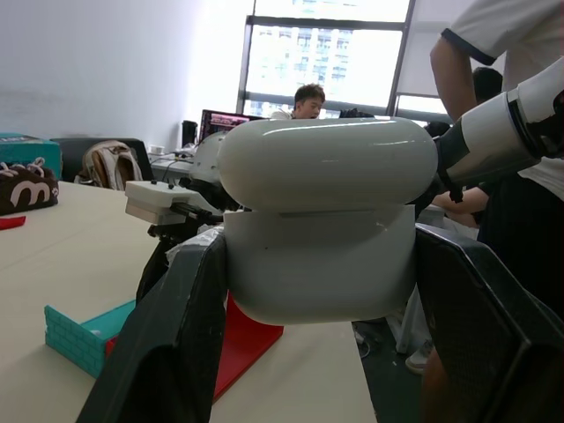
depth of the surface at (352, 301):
0.088 meters
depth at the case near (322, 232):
0.089 meters
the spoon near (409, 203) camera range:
not in frame
